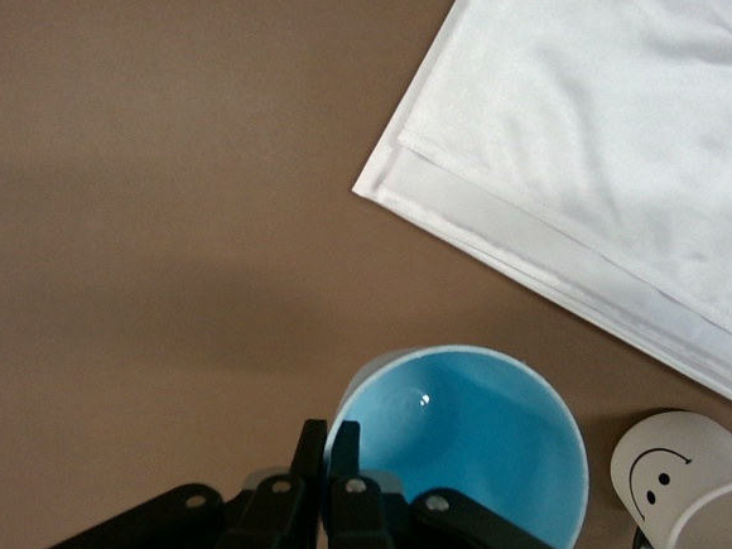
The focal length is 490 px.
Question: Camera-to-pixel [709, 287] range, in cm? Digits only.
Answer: 32.4

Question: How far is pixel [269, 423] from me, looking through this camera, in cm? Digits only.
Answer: 36.2

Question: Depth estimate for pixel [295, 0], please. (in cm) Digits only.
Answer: 29.9

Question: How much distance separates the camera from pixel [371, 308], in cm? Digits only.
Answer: 33.9

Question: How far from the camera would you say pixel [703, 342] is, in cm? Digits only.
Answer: 33.1

